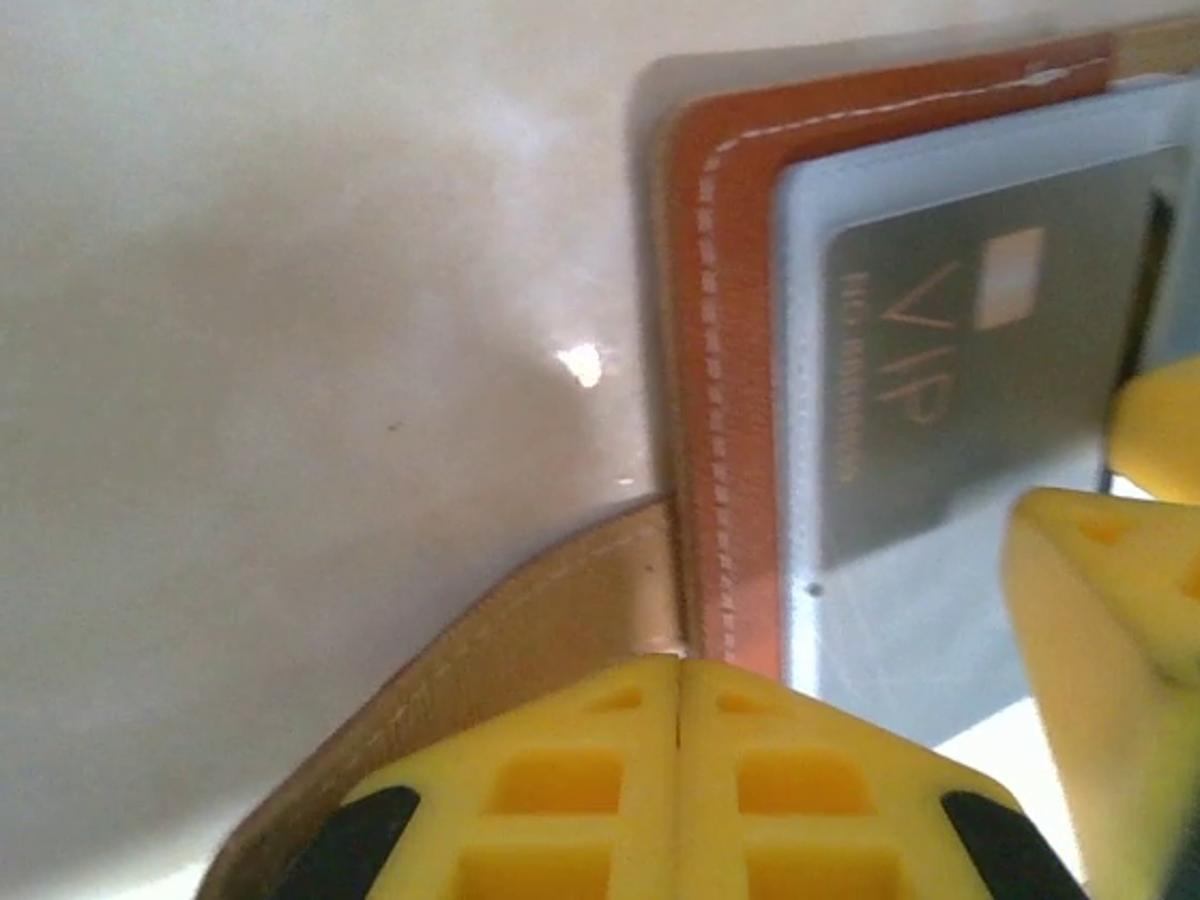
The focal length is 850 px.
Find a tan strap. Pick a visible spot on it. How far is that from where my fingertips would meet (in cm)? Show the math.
Where the fingertips would meet: pixel (680, 700), depth ≈ 9.4 cm
Tan strap: pixel (496, 666), depth ≈ 8.7 cm
Forward = object depth − fingertip depth = 8.7 − 9.4 = -0.7 cm
Right of the fingertips ≈ -1.9 cm
Down from the fingertips ≈ -0.6 cm
Distance = √(forward² + right² + down²) = √((-0.7)² + (-1.9)² + (-0.6)²) = 2.1 cm
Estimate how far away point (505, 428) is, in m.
0.081
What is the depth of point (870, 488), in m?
0.097
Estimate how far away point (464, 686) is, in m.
0.085
